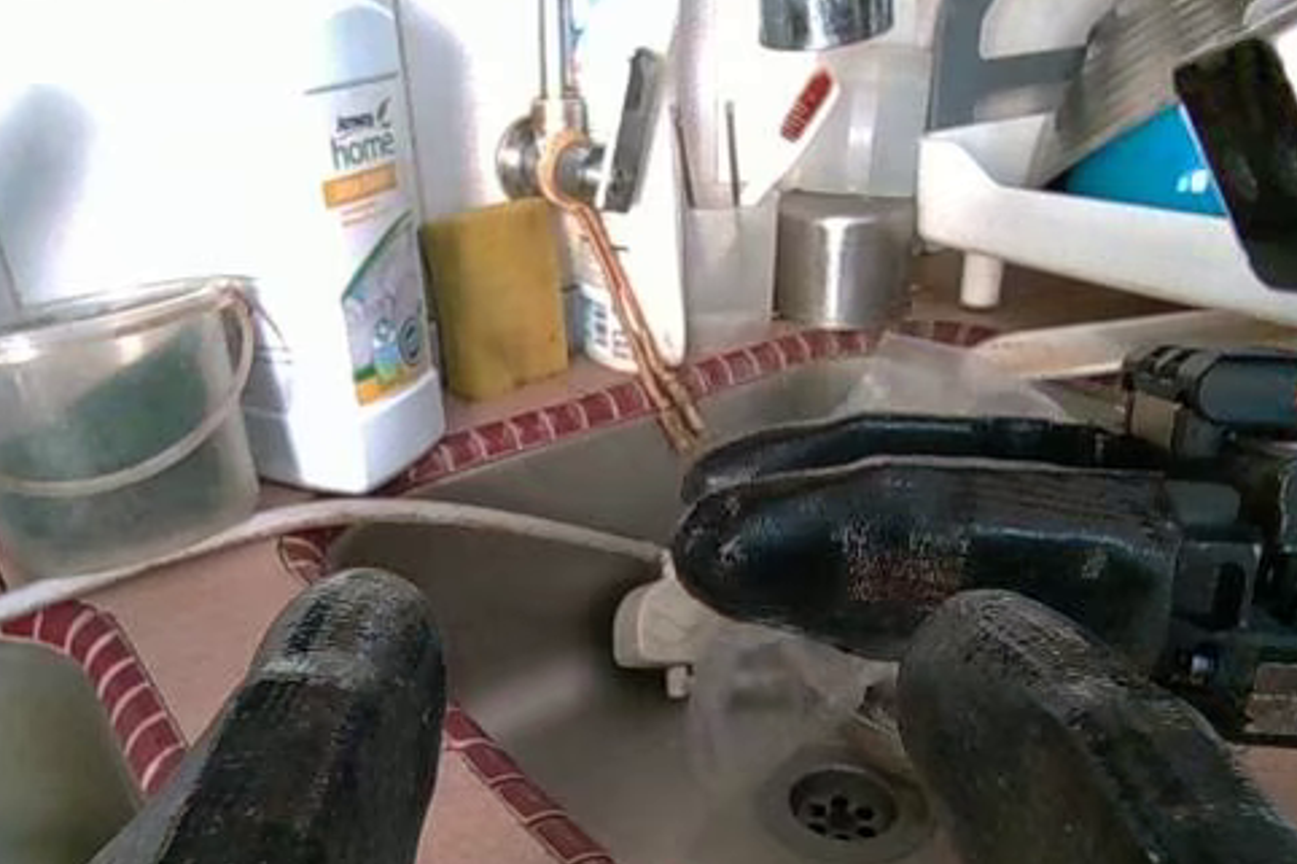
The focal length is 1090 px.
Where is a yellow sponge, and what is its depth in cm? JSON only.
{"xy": [496, 254], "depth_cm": 54.4}
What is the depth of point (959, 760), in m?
0.10
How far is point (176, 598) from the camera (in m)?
0.40
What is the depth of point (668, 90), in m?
0.52
